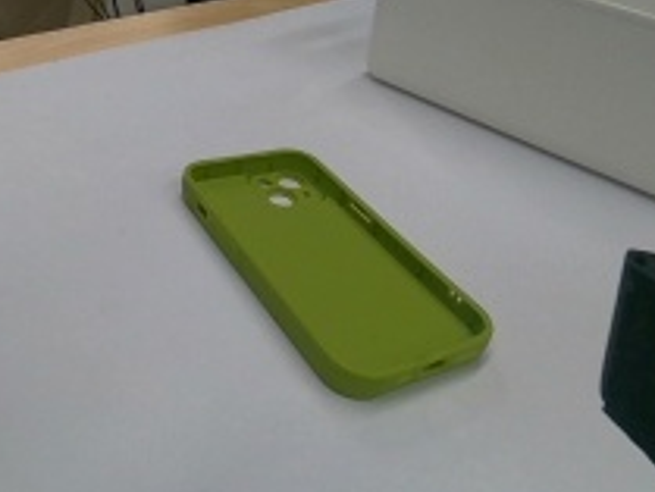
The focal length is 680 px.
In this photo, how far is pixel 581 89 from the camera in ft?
1.375

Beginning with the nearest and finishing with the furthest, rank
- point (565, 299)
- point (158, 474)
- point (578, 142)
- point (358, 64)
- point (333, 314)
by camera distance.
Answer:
point (158, 474), point (333, 314), point (565, 299), point (578, 142), point (358, 64)

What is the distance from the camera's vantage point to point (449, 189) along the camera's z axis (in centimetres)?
38.9

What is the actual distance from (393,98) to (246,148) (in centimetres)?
14.0

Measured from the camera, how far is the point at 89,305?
25.5cm

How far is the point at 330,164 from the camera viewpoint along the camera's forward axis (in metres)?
0.386

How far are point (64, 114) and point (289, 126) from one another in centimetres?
13.4

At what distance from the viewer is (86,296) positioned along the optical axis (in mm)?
259

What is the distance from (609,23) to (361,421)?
27.7 centimetres

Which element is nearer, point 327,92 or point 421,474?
point 421,474

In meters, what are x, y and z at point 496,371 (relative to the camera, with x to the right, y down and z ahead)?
(0.064, 0.048, 0.277)

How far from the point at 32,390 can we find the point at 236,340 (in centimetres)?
7.7

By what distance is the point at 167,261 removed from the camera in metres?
0.288

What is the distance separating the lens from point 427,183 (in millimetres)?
389

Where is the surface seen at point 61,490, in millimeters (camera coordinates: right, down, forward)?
(-78, 72, 191)

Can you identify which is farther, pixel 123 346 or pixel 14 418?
pixel 123 346

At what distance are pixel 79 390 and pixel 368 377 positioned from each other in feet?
0.327

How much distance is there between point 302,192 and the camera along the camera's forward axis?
0.349 metres

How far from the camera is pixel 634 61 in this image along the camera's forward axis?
397 millimetres

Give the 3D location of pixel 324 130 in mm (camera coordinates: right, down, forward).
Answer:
(-3, -71, 421)

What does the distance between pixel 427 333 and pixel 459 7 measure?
9.62 inches

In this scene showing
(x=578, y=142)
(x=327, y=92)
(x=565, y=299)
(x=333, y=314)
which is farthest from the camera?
(x=327, y=92)

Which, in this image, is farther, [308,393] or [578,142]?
[578,142]
